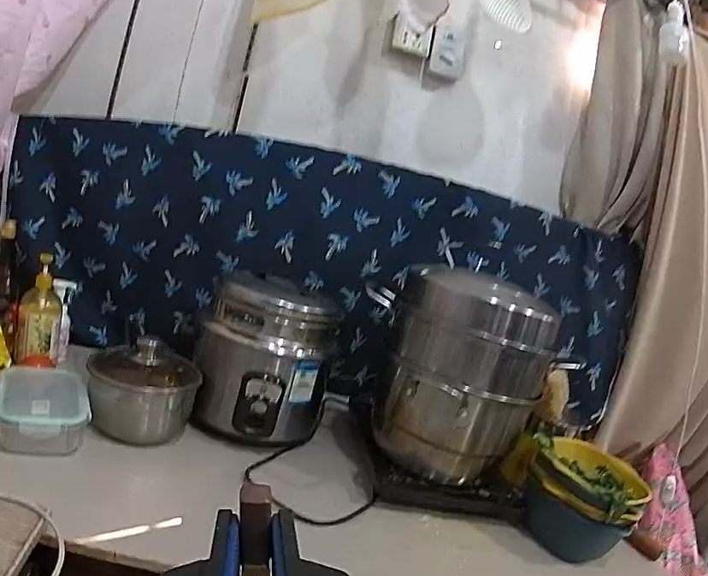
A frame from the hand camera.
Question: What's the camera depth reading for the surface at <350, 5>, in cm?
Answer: About 111.5cm from the camera.

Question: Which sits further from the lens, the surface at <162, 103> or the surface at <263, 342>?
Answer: The surface at <162, 103>, I'd say.

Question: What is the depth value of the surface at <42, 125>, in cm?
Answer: Maybe 94.2cm.

